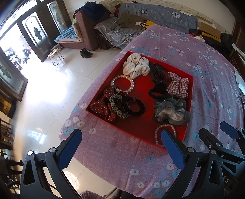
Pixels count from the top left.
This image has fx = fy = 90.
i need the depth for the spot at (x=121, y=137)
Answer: Estimated at 21.1 centimeters.
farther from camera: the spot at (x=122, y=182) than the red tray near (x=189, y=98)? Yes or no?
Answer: no
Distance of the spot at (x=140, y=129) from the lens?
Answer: Roughly 21.1 centimeters.
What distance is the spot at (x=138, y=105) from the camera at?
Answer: That's 23.5 centimeters.
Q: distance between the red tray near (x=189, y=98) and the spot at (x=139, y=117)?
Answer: Roughly 15.1 centimeters.
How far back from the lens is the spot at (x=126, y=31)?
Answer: The depth is 112.4 centimeters.
